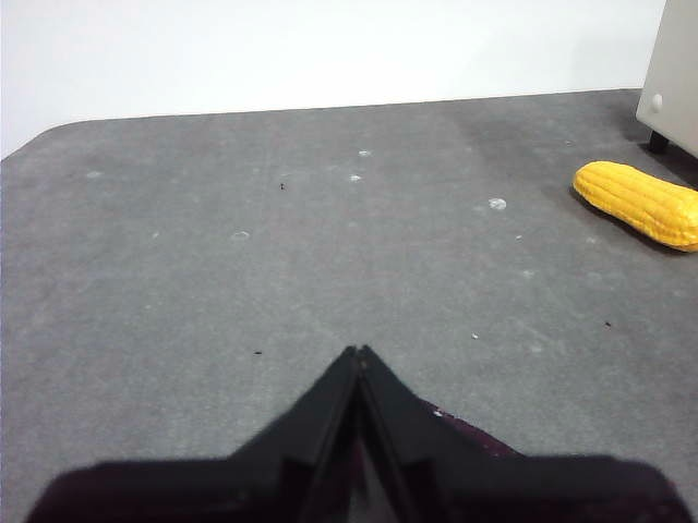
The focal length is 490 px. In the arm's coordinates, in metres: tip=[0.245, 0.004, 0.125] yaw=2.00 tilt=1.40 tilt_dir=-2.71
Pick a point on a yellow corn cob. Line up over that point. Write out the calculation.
Yellow corn cob: pixel (660, 207)
Spot straight below the gripper: below the image
Gap right in the image ≈ 0.222 m
Gap up in the image ≈ 0.246 m
Image right, in the arm's axes = (cos(yaw), sin(yaw)) = (cos(2.00), sin(2.00)) = (-0.416, 0.909)
Image up, in the arm's axes = (-sin(yaw), cos(yaw)) = (-0.909, -0.416)
Move = gap right × image right + gap up × image up = 0.222 × (-0.416, 0.909) + 0.246 × (-0.909, -0.416) = (-0.316, 0.099) m
New position = tip + move = (0.245, 0.004) + (-0.316, 0.099) = (-0.071, 0.103) m
Distance to move = √((-0.316)² + 0.099²) = 0.331 m
Already lined up (within 0.02 m)? 0.331 ≥ 0.02, so no
